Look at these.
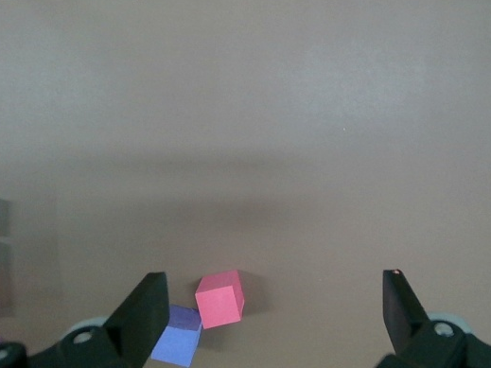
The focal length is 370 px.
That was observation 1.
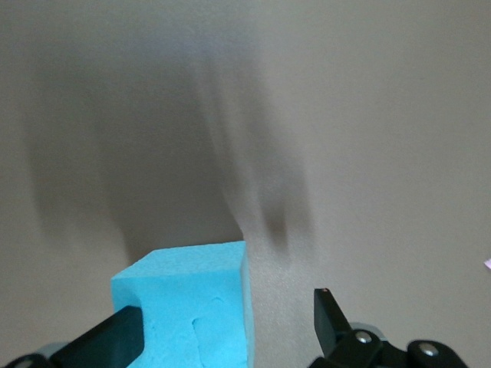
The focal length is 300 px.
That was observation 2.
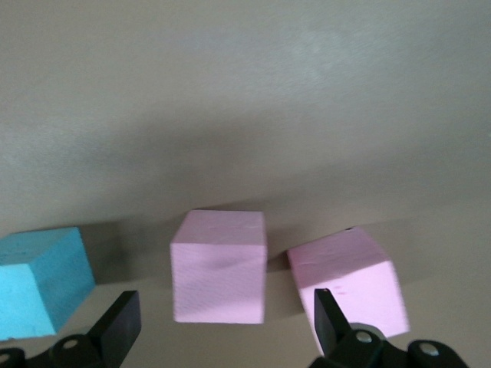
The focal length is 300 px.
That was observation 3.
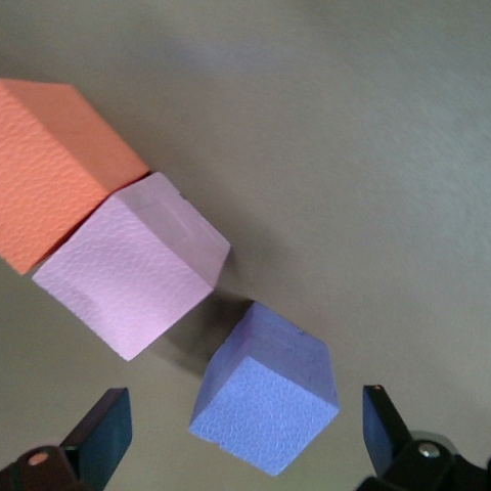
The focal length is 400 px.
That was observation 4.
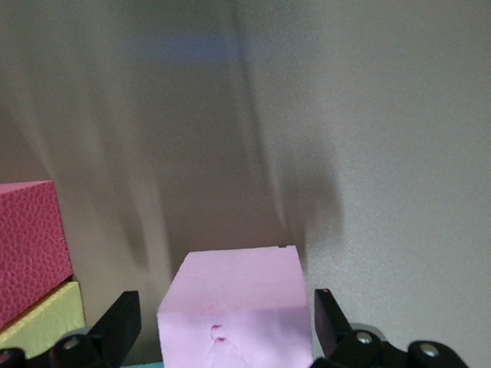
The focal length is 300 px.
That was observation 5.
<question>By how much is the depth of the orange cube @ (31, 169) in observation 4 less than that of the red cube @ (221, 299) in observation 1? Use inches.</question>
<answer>15.6 in</answer>
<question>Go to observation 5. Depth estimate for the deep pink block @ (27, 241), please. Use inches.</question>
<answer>Around 6.0 in</answer>
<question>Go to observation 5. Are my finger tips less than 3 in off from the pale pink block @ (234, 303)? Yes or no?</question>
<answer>Yes</answer>
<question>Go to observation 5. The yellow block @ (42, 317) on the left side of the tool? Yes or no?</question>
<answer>Yes</answer>
